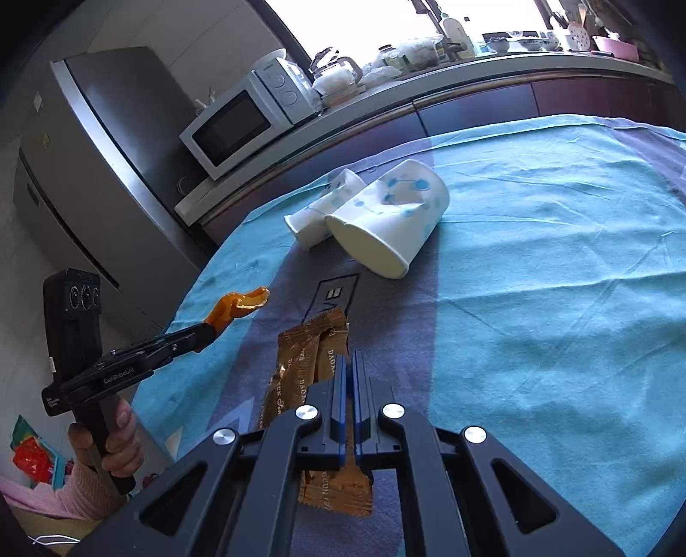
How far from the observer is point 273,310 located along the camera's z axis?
23.0 cm

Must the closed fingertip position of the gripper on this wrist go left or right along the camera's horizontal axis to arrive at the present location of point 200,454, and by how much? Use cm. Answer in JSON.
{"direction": "left", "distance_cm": 4.1}

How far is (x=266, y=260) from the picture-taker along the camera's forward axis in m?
0.31

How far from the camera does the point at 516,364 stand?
0.340 feet

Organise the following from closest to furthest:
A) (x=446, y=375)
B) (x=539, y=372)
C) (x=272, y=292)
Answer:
(x=539, y=372) < (x=446, y=375) < (x=272, y=292)

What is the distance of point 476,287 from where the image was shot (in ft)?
0.47

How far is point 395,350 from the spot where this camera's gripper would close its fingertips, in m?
0.03

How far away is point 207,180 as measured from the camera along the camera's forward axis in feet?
2.71

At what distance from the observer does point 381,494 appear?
3.71 inches

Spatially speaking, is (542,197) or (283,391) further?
(542,197)

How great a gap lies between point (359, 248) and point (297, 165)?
0.54 m

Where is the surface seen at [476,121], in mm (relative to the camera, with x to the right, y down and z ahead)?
(319, -426, 476)

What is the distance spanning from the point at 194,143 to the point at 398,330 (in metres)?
0.97

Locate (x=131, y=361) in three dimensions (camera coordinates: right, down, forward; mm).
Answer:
(-145, 44, 132)

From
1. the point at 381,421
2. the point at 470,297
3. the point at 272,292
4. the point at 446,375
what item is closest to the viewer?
the point at 381,421

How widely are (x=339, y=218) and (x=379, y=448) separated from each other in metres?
0.15

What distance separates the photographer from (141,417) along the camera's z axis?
0.774ft

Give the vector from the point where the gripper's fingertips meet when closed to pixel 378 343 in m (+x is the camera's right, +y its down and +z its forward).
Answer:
(0.018, -0.009, 0.024)

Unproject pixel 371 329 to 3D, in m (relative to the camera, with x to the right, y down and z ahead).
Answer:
(0.016, 0.020, 0.163)

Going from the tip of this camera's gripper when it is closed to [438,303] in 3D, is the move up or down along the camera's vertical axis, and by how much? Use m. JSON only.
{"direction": "up", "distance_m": 0.033}

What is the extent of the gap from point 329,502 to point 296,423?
5.1 centimetres

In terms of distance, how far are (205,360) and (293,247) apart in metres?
0.16

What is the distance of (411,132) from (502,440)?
63.9 centimetres

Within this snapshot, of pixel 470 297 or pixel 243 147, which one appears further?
pixel 243 147

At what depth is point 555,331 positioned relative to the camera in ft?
0.33

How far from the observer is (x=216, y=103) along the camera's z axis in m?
0.60

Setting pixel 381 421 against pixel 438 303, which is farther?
pixel 438 303
